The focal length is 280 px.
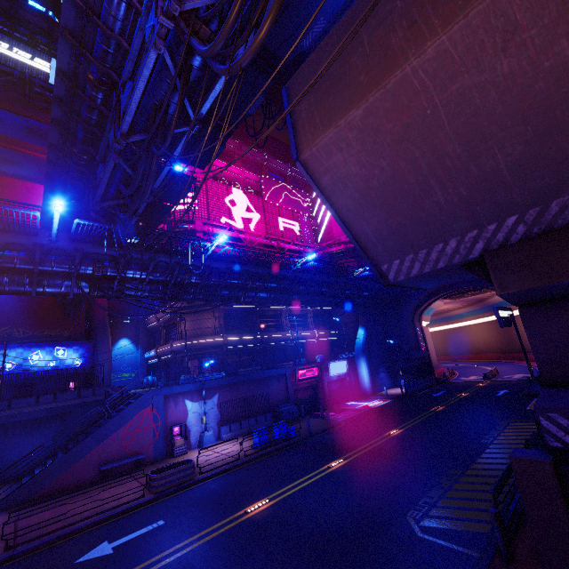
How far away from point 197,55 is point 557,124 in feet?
29.2

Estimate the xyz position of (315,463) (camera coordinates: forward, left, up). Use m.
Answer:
(15.51, -1.67, -9.77)

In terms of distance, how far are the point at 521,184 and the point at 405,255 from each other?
3.07m

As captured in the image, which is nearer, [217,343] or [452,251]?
[452,251]

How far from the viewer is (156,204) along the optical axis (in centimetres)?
2317

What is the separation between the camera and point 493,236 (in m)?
7.11

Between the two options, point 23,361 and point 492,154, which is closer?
point 492,154

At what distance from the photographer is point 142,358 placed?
124 feet

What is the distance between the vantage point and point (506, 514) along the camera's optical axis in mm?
9031

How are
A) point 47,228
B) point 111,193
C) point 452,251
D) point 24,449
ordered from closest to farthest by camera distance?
1. point 452,251
2. point 111,193
3. point 24,449
4. point 47,228

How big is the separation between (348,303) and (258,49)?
27019 mm

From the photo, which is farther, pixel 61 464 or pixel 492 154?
pixel 61 464

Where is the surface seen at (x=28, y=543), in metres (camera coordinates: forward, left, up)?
(10.91, 9.83, -9.93)

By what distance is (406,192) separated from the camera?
7.36 metres

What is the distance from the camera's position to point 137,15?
10680mm

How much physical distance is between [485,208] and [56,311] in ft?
118

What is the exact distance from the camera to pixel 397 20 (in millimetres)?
6035

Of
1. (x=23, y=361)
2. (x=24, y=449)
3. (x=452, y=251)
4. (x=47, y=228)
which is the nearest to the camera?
(x=452, y=251)

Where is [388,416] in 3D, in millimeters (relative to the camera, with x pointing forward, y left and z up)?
(23625, -8601, -10963)

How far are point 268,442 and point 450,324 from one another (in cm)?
6448

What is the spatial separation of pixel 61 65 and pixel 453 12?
48.3ft

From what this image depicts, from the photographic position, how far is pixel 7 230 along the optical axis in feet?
40.5

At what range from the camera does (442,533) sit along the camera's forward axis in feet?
28.0
